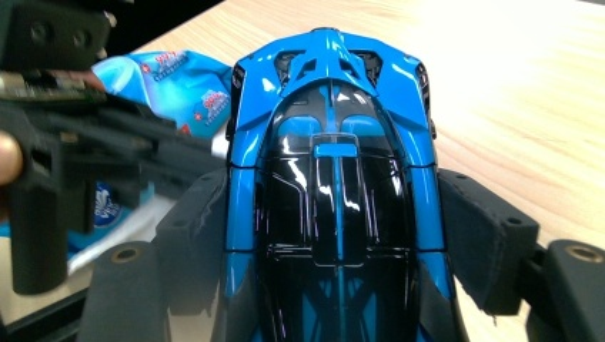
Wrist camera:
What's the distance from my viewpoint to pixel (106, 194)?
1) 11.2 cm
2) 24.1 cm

2) 24.1 cm

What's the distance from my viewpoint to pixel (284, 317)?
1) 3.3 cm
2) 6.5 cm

2) 6.5 cm

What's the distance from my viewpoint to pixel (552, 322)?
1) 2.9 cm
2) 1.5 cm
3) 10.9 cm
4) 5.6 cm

4) 5.6 cm

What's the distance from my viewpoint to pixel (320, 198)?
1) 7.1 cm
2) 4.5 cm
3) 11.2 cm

1) 7.1 cm

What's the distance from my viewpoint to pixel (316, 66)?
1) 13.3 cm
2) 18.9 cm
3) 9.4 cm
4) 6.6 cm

3) 9.4 cm

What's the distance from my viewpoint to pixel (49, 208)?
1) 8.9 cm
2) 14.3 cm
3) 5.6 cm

2) 14.3 cm

